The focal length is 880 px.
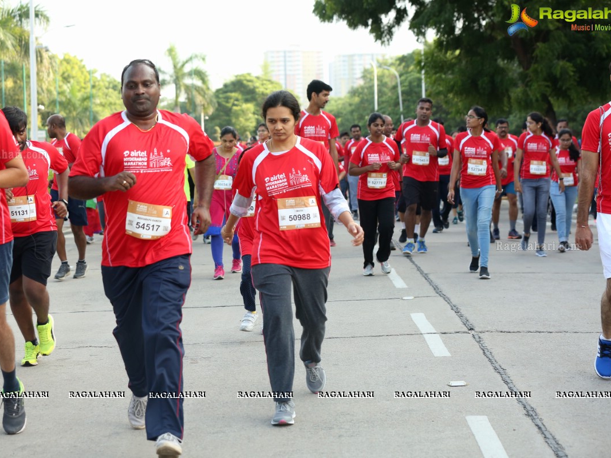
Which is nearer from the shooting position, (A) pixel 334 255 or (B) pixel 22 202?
(B) pixel 22 202

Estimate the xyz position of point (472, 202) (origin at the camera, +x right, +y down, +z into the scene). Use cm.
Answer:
(210, -34, 1106)

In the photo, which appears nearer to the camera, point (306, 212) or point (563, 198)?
point (306, 212)

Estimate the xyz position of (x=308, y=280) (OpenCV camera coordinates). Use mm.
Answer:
(17, 316, 5348)

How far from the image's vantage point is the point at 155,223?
15.3 feet

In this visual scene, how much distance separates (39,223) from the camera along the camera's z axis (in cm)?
714

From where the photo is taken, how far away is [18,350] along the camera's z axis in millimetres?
7352

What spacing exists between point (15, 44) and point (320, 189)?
3660 cm

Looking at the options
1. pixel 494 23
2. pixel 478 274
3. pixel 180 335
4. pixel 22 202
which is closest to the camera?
pixel 180 335

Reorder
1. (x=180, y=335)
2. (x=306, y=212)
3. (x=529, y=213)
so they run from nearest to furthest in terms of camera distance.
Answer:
(x=180, y=335)
(x=306, y=212)
(x=529, y=213)

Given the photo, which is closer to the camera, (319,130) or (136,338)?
(136,338)

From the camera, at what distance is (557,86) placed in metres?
22.7

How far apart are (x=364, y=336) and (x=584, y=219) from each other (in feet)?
6.97

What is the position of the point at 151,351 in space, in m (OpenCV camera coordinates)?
(-0.79, 0.63, 4.48)

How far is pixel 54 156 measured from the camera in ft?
28.2

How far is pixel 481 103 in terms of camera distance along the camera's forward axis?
24609 millimetres

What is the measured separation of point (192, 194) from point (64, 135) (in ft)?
11.3

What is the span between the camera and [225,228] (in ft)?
19.2

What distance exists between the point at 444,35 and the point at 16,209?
19.4 m

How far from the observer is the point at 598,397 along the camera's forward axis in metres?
5.47

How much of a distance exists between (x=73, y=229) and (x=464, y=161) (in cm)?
549

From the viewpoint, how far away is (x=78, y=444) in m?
4.85

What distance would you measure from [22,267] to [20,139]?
1474 mm
